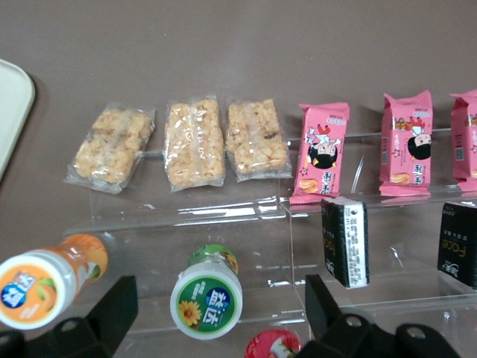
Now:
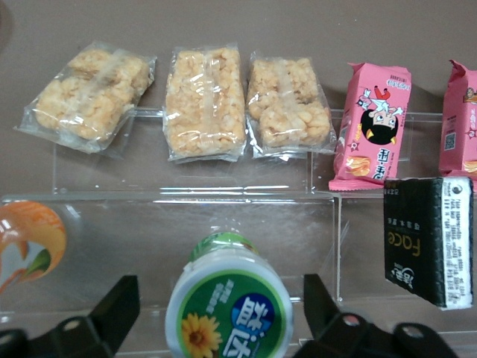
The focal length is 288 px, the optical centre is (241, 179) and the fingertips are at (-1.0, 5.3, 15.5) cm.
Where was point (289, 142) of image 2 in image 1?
[256, 171]
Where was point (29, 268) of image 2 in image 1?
[90, 277]
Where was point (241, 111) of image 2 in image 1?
[219, 151]
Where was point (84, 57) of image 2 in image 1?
[103, 119]
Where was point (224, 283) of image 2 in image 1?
[200, 283]
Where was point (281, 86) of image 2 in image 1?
[249, 127]
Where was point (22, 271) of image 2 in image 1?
[87, 279]
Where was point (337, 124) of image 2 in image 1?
[298, 149]
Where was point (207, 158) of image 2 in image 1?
[198, 187]
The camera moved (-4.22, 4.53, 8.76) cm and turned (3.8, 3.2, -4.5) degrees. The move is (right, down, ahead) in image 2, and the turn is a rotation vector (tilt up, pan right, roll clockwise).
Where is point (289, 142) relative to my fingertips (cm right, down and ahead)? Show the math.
Match in image 1: (256, 171)
Lens distortion: small
With the camera's turn undone = (256, 171) rotated by (-3.8, -3.2, 4.5) degrees = (240, 191)
Shift in x = 240 − 289 = -49 px
Pixels from centre = 240 − 241 = -1 px
Depth = (focal length × move right − pixels from centre × move ahead) / shift = (288 × (-4.22) − (-1) × 8.76) / (-49) = (-1215.36 − (-8.76)) / (-49) = -1206.6 / (-49) = 24.6 cm
Right of the camera = (x − centre x) × depth / focal length = (289 − 241) × 24.6 / 288 = 4.1 cm
Down from the camera = (y − centre y) × depth / focal length = (142 − 179) × 24.6 / 288 = -3.2 cm
Offset = (right, down, depth) − fingertips = (4.1, -3.2, 24.6) − (-1.0, 5.3, 15.5) = (5.1, -8.5, 9.1) cm
Would closing now pinch that exact spot? no
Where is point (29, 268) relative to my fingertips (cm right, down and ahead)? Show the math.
Match in image 1: (90, 277)
Lens distortion: small
With the camera's turn undone = (90, 277) rotated by (-3.8, -3.2, 4.5) degrees = (56, 289)
Shift in x = 56 − 29 = 27 px
Pixels from centre = 56 − 241 = -185 px
Depth = (focal length × move right − pixels from centre × move ahead) / shift = (288 × (-4.22) − (-185) × 8.76) / 27 = (-1215.36 − (-1620.6)) / 27 = 405.24 / 27 = 15.0 cm
Right of the camera ≈ -11.2 cm
Down from the camera ≈ 4.7 cm
Offset = (right, down, depth) − fingertips = (-11.2, 4.7, 15.0) − (-1.0, 5.3, 15.5) = (-10.2, -0.6, -0.5) cm
Would closing now pinch that exact spot? no
